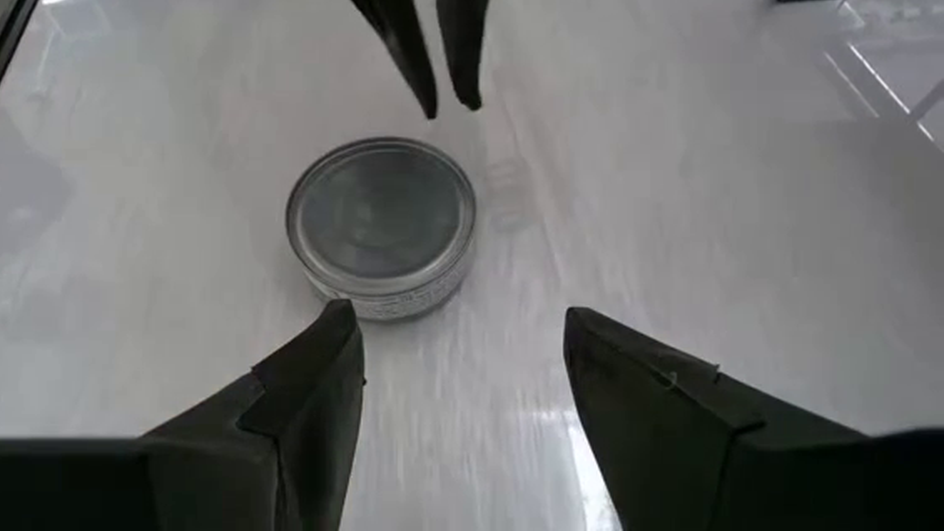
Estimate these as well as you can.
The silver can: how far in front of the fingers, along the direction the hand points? Approximately 143 mm.
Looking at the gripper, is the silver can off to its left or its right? Left, no doubt.
